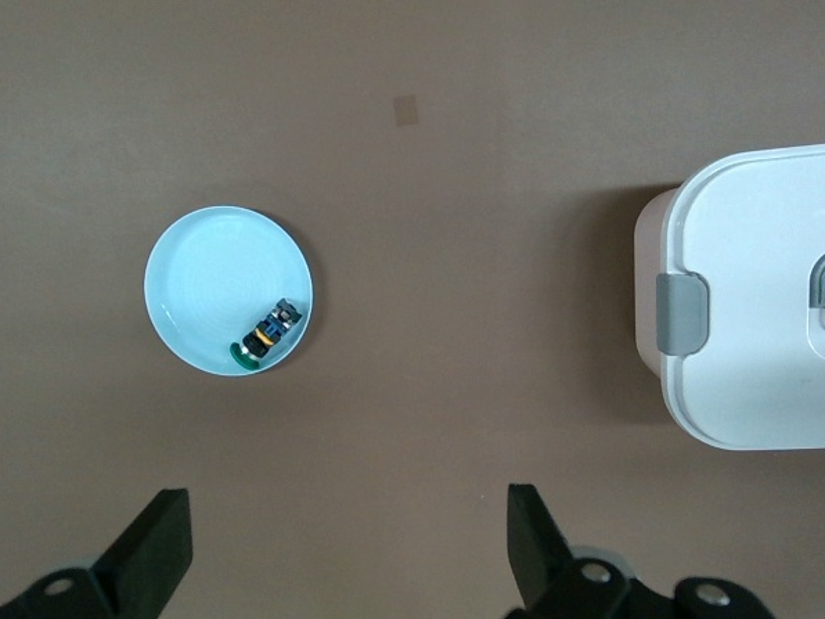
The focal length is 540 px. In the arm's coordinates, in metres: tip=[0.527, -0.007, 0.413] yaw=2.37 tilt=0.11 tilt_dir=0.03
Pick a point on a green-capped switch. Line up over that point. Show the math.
Green-capped switch: pixel (266, 333)
Spot straight below the gripper: (406, 286)
Error right in the image ≈ -0.144 m
Error up in the image ≈ -0.043 m
Image right, in the arm's axes = (cos(yaw), sin(yaw)) = (cos(2.37), sin(2.37)) = (-0.717, 0.697)
Image up, in the arm's axes = (-sin(yaw), cos(yaw)) = (-0.697, -0.717)
Move = error right × image right + error up × image up = -0.144 × (-0.717, 0.697) + (-0.043) × (-0.697, -0.717) = (0.133, -0.070) m
Goal = tip + move = (0.527, -0.007) + (0.133, -0.070) = (0.660, -0.077) m
Distance to move = √(0.133² + (-0.070)²) = 0.150 m
Lined up before the move (within 0.02 m)? 0.150 ≥ 0.02, so no
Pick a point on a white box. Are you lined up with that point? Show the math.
White box: pixel (749, 316)
Spot straight below the gripper: (406, 286)
Error right in the image ≈ 0.268 m
Error up in the image ≈ -0.002 m
Image right, in the arm's axes = (cos(yaw), sin(yaw)) = (cos(2.37), sin(2.37)) = (-0.717, 0.697)
Image up, in the arm's axes = (-sin(yaw), cos(yaw)) = (-0.697, -0.717)
Move = error right × image right + error up × image up = 0.268 × (-0.717, 0.697) + (-0.002) × (-0.697, -0.717) = (-0.191, 0.188) m
Goal = tip + move = (0.527, -0.007) + (-0.191, 0.188) = (0.336, 0.181) m
Distance to move = √((-0.191)² + 0.188²) = 0.268 m
Lined up (within 0.02 m)? 0.268 ≥ 0.02, so no
